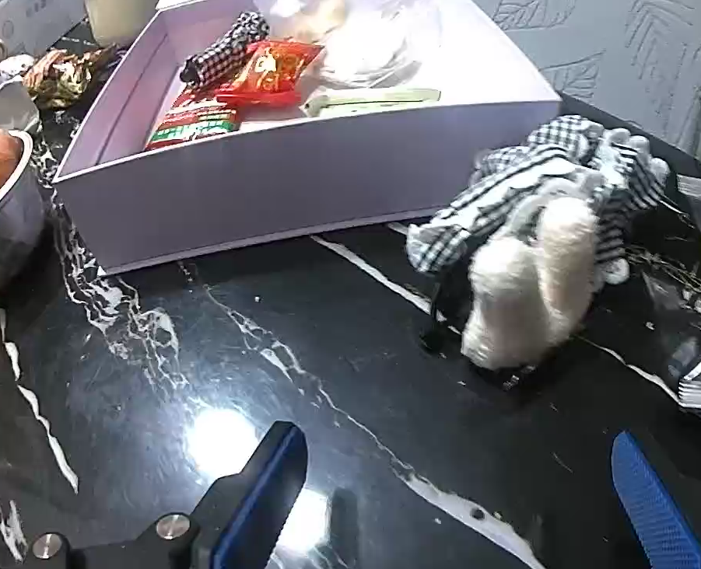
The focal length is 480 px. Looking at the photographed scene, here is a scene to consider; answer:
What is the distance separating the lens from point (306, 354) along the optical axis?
178 millimetres

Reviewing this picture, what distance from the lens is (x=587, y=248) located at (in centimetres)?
12.8

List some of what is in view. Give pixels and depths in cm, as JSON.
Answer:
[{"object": "black-and-white checked dress", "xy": [535, 234], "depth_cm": 13.3}, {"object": "open lilac box", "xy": [302, 164], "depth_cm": 18.7}, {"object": "black marble table", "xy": [162, 382], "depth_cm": 17.7}]

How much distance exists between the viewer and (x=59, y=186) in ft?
0.563

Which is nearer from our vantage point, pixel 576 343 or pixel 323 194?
pixel 576 343

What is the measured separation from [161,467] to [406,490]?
8.8 cm

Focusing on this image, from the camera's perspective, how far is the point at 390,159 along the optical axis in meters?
0.191

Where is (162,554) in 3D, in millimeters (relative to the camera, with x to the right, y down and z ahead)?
(-36, 47, 71)

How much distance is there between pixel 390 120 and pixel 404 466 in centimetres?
12.6

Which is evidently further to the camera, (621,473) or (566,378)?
(566,378)

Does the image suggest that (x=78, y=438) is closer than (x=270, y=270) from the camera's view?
Yes

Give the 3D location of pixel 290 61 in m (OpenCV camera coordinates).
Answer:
(-0.042, -0.135, 0.269)

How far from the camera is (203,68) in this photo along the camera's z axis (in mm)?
272

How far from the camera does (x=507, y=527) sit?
0.428 feet

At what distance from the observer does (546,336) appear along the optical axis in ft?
0.479

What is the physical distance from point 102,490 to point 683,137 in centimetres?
57.2

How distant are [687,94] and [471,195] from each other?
42.6cm

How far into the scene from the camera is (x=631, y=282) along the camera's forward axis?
0.185m
